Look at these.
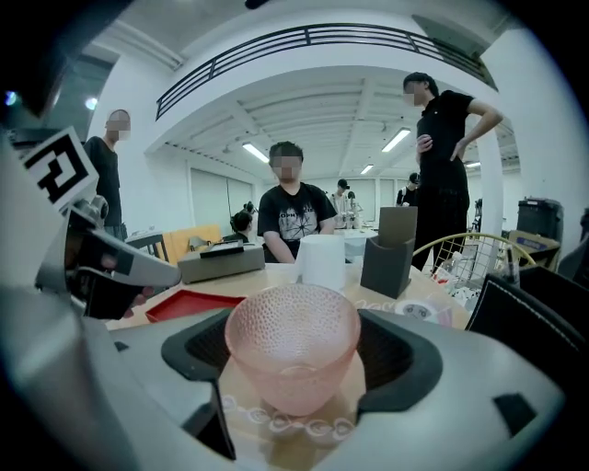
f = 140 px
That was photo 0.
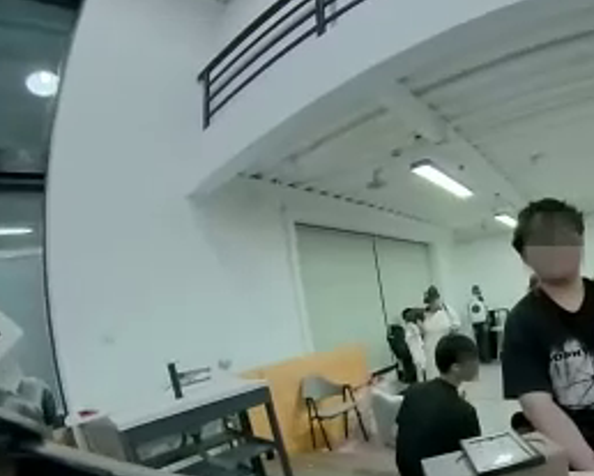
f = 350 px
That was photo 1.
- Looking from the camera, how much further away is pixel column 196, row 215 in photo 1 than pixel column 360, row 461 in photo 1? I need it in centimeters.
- 94.3 cm.
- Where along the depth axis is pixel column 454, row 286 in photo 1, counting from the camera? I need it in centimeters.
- Close to 489.8 cm.
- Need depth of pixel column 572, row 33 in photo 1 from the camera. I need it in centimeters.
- Somewhere near 167.3 cm.
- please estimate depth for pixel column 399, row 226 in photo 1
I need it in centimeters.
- Pixel column 399, row 226 in photo 1 sits about 523.1 cm away.
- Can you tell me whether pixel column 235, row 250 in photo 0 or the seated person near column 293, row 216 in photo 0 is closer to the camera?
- The nearer one is pixel column 235, row 250 in photo 0.
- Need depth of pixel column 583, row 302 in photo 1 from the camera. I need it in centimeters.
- Estimated at 73.3 cm.
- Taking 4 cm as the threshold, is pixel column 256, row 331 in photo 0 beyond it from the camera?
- yes
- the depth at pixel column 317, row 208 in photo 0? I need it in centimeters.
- 85.4 cm, roughly.
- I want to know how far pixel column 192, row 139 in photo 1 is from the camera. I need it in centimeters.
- It's roughly 348.1 cm from the lens.
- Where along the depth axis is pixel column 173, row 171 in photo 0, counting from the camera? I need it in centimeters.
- I'd estimate 224.3 cm.
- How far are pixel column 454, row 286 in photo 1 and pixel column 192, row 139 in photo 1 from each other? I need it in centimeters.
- Straight line: 394.6 cm.
